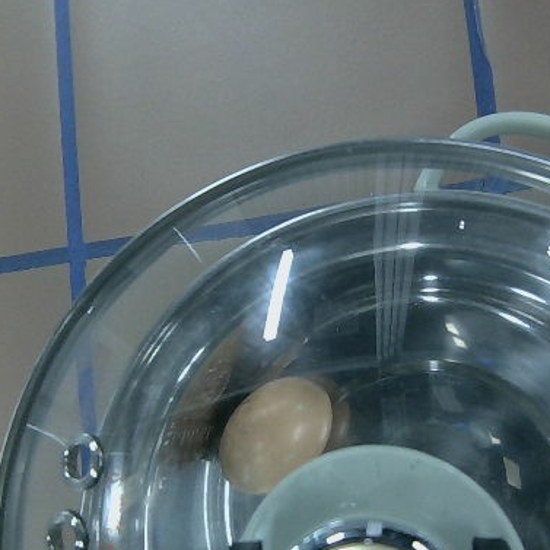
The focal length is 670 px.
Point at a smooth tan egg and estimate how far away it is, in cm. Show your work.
Pixel: (277, 431)
Opposite edges: (224, 468), (326, 393)
Size in pixels = √((326 − 224)² + (468 − 393)²) = 127 px
True size ≈ 5.1 cm
Distance = focal length × true size ÷ size in pixels = 670 × 5.1 ÷ 127 = 26.9 cm
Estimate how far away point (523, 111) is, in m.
0.352
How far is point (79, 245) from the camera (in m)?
0.399
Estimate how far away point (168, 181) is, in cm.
39.1
